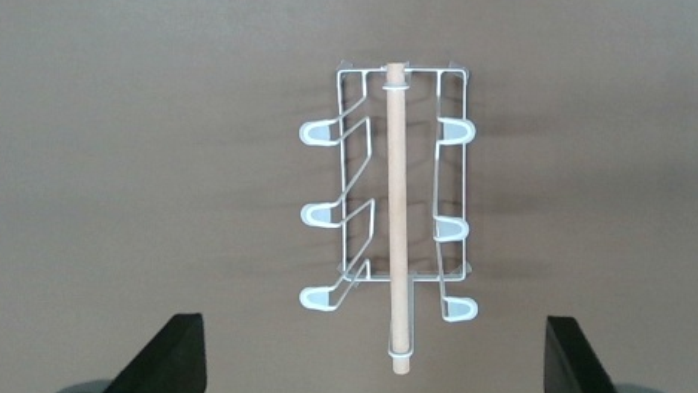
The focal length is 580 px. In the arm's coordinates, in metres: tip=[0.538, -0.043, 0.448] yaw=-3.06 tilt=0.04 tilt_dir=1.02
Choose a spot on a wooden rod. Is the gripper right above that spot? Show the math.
Wooden rod: at (395, 70)
Going straight down, the gripper lands at: (406, 170)
Error right in the image ≈ -0.006 m
Error up in the image ≈ 0.076 m
Image right, in the arm's axes = (cos(yaw), sin(yaw)) = (cos(-3.06), sin(-3.06)) = (-0.997, -0.082)
Image up, in the arm's axes = (-sin(yaw), cos(yaw)) = (0.082, -0.997)
Move = error right × image right + error up × image up = -0.006 × (-0.997, -0.082) + 0.076 × (0.082, -0.997) = (0.012, -0.075) m
Goal = tip + move = (0.538, -0.043) + (0.012, -0.075) = (0.550, -0.118) m
Distance to move = √(0.012² + (-0.075)²) = 0.076 m
Lined up (within 0.02 m)? 0.076 ≥ 0.02, so no
